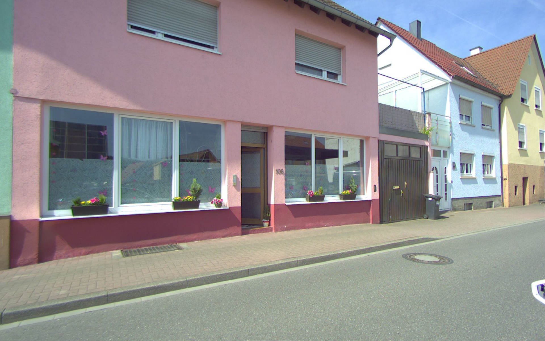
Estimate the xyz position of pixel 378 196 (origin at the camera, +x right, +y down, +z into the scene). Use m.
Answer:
(3.54, 0.79, 9.52)

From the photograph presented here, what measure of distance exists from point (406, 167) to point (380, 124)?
205 cm

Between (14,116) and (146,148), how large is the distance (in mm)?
2095

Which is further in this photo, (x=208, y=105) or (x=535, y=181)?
(x=535, y=181)

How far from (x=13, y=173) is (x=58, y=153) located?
151cm

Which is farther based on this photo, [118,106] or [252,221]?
[252,221]

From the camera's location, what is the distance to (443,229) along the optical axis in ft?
28.4

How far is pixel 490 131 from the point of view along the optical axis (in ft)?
51.9

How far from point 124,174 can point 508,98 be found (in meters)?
20.5

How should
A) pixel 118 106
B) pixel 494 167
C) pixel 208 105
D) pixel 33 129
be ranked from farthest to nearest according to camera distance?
1. pixel 494 167
2. pixel 208 105
3. pixel 118 106
4. pixel 33 129

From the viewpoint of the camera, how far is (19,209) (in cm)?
463

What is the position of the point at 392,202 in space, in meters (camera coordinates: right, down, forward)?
(4.21, 1.04, 10.00)

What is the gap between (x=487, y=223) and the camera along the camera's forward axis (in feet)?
32.1

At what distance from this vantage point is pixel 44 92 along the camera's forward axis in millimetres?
4815

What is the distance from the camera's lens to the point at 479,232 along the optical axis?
8.15 m

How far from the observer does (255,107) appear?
703 cm

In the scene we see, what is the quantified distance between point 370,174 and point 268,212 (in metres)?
3.99

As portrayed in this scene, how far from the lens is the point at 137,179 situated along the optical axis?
585 centimetres

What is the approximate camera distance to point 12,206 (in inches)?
181

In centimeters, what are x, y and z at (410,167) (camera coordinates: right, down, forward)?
(521, -19, 1070)

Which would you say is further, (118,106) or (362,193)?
(362,193)

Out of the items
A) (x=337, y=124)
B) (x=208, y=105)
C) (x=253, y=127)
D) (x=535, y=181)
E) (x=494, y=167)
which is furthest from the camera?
(x=535, y=181)

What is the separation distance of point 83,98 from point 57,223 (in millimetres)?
2197
